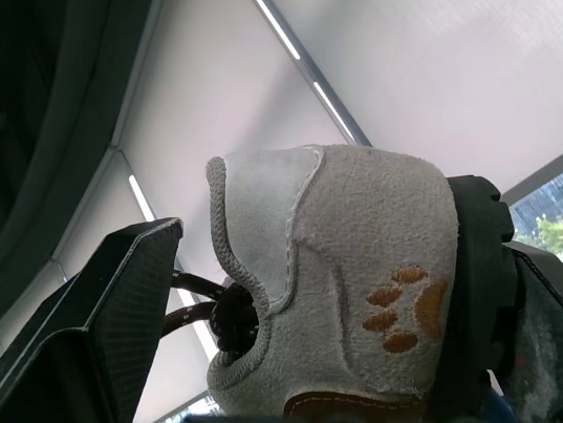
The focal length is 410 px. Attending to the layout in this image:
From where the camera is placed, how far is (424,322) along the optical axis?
8.0 cm

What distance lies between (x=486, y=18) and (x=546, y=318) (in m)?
0.96

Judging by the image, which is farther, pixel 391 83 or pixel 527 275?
pixel 391 83

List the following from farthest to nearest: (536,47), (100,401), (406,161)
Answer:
(536,47) → (406,161) → (100,401)

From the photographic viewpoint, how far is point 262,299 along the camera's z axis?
9.0 centimetres

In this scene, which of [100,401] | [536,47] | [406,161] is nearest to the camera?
[100,401]

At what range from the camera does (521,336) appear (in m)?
0.07

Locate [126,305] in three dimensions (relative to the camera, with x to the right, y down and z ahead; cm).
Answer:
(-2.8, 1.7, 7.4)

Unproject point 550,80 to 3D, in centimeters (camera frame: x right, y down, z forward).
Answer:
(54.3, -26.4, 80.8)

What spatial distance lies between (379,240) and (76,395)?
0.06 m

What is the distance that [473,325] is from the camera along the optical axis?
0.253 feet

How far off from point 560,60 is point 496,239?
0.92 m

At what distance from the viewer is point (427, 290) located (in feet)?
0.26

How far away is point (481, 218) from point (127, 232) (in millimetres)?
76

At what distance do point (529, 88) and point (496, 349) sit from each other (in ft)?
3.06

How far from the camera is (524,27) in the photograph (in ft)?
2.67

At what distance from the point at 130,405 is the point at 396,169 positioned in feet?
0.24

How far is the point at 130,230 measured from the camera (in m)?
0.09

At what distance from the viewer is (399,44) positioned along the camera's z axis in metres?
0.94

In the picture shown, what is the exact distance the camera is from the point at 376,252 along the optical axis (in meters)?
0.08

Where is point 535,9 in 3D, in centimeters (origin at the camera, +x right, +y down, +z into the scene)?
(50.2, -39.9, 79.8)

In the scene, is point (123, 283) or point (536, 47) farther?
point (536, 47)

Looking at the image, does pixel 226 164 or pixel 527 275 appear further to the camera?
pixel 226 164
